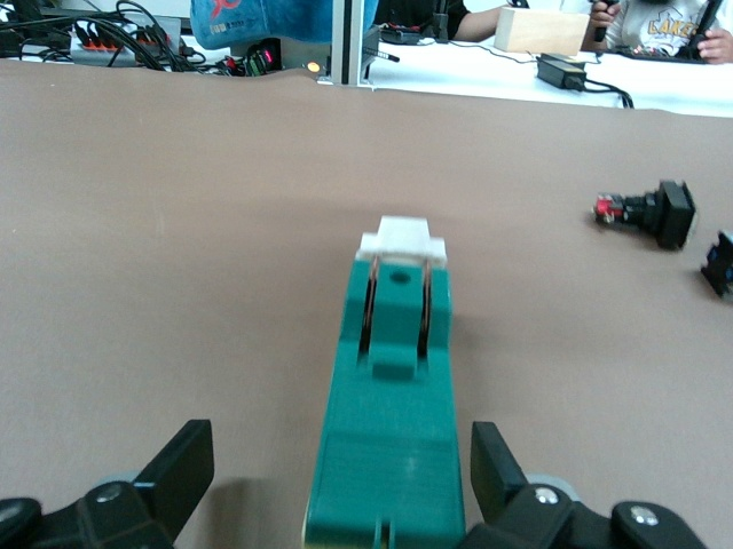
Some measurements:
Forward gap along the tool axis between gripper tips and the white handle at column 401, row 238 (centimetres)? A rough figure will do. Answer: approximately 4 cm
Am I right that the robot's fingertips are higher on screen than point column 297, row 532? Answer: yes
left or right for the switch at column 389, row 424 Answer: right
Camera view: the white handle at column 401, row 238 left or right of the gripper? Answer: right
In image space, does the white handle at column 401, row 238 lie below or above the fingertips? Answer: above
